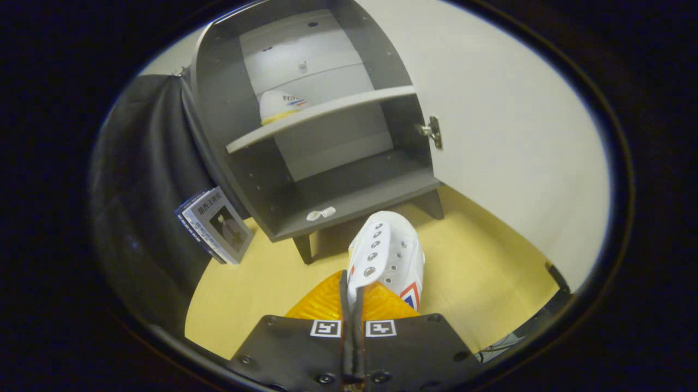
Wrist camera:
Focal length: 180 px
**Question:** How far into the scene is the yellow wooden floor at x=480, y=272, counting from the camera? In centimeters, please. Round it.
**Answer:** 24

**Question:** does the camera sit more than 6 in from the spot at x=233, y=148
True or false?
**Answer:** true

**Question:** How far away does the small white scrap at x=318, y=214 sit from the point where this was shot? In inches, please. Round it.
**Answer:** 13

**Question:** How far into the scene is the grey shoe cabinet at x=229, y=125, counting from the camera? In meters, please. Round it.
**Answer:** 0.24

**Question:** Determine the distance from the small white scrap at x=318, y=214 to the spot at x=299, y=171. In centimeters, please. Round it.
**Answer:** 27

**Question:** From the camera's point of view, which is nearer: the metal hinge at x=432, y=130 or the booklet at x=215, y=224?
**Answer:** metal hinge

